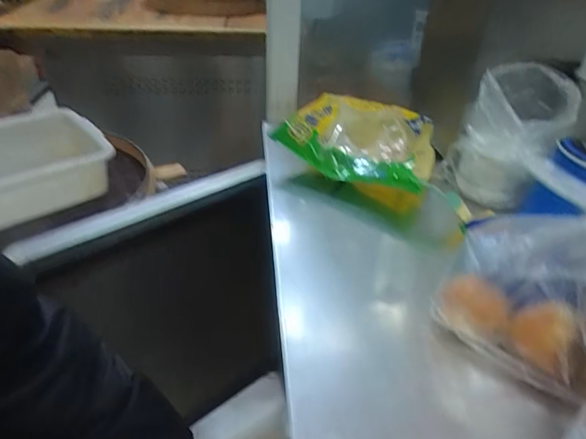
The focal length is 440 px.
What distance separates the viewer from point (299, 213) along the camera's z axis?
0.68 metres

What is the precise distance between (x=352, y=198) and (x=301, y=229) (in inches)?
4.45

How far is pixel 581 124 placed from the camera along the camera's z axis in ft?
1.78

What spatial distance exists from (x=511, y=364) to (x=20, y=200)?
909 millimetres

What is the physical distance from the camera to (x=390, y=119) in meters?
0.65

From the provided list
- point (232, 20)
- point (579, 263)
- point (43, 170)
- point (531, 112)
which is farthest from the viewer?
point (232, 20)

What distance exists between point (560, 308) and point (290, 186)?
387mm

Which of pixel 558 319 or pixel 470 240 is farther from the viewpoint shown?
pixel 470 240

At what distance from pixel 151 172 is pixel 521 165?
707 millimetres

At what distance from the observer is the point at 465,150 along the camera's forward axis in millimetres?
584

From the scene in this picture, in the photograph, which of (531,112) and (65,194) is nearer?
(531,112)

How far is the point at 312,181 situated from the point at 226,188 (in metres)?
0.19

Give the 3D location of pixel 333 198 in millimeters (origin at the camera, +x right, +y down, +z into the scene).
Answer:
(60, -31, 643)

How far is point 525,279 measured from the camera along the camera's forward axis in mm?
338

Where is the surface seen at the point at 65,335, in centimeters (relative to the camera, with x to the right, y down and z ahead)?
(-17.3, 8.8, 33.8)

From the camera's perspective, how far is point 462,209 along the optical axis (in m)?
0.58

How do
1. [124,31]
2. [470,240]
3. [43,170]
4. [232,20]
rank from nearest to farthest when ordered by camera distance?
[470,240]
[43,170]
[124,31]
[232,20]

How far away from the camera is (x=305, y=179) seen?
0.64m

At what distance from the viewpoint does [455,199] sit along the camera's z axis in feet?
1.89

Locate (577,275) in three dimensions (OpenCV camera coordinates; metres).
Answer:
(0.211, 0.041, 0.317)

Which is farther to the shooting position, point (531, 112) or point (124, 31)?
point (124, 31)

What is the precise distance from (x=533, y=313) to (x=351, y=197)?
0.32 meters

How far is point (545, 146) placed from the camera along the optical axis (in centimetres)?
52.7
